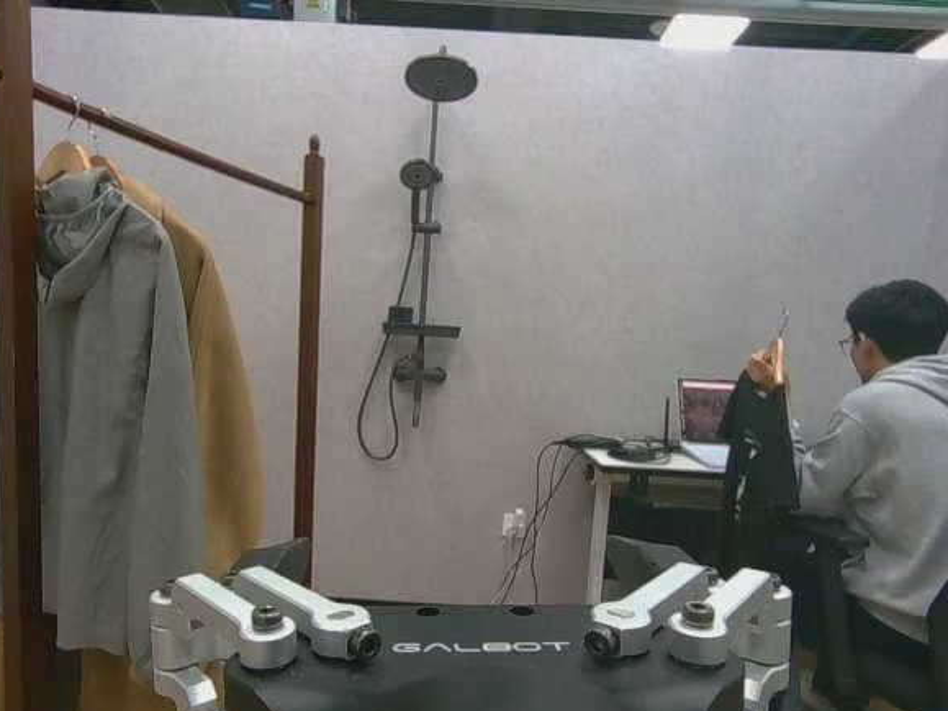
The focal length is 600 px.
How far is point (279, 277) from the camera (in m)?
2.126
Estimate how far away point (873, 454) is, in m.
1.238
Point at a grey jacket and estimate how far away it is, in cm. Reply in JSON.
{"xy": [123, 528], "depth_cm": 76.4}
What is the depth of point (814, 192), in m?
2.070
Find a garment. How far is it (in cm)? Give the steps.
Position in the image: (876, 470)
Opposite edges: (873, 377), (873, 615)
Apparent size = 615 - 377 = 238 px
True size ≈ 50.8 cm
Depth = focal length * true size / apparent size = 600 * 50.8 / 238 = 128.1 cm
